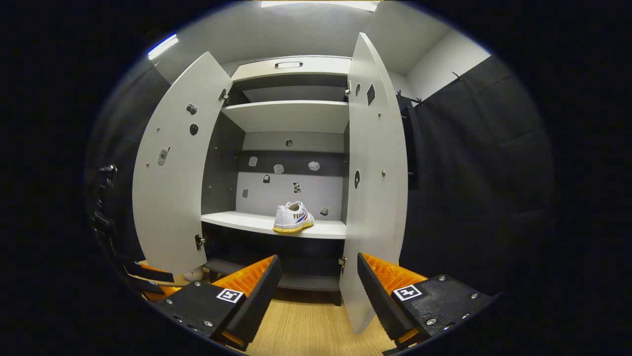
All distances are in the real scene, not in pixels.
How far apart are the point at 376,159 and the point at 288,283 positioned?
433 mm

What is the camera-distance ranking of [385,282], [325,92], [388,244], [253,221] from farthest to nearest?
[325,92] → [253,221] → [388,244] → [385,282]

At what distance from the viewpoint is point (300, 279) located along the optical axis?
392 millimetres

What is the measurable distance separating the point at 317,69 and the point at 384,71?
0.39 m

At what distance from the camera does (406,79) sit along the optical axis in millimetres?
1408

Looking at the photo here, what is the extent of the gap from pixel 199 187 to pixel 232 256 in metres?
0.31

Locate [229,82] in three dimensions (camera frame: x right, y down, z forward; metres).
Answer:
(-0.342, -0.440, 0.428)

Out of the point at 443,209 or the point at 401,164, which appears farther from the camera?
the point at 443,209

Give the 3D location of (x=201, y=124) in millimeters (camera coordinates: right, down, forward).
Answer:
(-358, -203, 361)

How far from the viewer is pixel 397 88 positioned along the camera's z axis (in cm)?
138.3

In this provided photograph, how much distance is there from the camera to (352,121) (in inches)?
15.19

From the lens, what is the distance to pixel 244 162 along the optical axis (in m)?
0.71

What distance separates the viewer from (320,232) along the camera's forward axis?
0.40 m

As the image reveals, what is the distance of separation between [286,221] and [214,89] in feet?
1.77

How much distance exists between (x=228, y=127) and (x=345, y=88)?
51.8 cm

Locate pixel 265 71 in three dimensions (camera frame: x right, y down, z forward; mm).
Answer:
(-198, -483, 441)

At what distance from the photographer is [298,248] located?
0.63 meters

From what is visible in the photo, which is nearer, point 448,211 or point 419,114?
point 448,211

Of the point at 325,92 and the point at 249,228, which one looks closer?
the point at 249,228

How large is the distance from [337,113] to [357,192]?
37.2cm

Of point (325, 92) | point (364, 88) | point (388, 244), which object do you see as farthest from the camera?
point (325, 92)

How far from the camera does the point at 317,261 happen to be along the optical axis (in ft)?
1.78

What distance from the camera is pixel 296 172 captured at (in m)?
0.70
